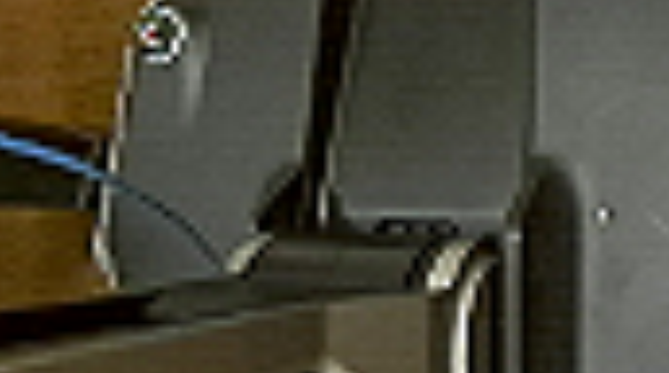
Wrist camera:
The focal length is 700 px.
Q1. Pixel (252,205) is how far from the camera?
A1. about 23.1 inches

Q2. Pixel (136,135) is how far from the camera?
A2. about 27.1 inches

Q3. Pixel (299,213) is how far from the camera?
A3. about 22.5 inches

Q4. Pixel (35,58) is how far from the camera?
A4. about 46.3 inches

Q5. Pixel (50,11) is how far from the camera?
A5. about 45.8 inches

